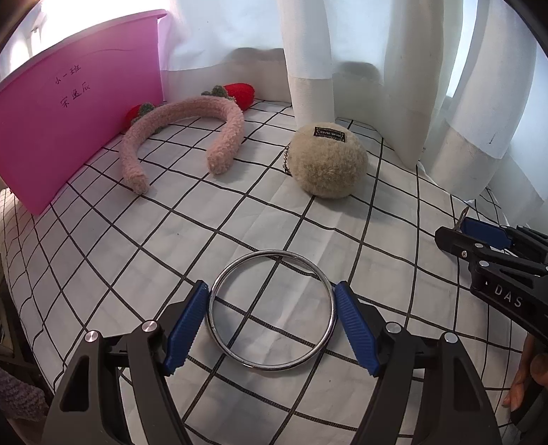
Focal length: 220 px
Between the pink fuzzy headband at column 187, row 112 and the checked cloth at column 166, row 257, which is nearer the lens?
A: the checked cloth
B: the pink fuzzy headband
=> A
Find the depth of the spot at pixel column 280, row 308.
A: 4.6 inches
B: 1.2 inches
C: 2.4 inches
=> A
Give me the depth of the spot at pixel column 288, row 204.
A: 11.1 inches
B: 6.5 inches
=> B
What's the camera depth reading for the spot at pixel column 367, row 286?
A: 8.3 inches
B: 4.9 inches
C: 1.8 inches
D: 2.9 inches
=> B
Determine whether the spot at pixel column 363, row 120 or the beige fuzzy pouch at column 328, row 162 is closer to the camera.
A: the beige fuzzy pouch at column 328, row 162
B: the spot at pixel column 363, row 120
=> A
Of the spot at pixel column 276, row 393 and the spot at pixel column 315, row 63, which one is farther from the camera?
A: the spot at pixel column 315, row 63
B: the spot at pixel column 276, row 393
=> A
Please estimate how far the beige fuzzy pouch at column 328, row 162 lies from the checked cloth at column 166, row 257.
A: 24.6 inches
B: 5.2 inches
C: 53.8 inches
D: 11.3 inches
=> B
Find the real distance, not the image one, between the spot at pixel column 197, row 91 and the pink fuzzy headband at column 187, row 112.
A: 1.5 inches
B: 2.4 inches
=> B
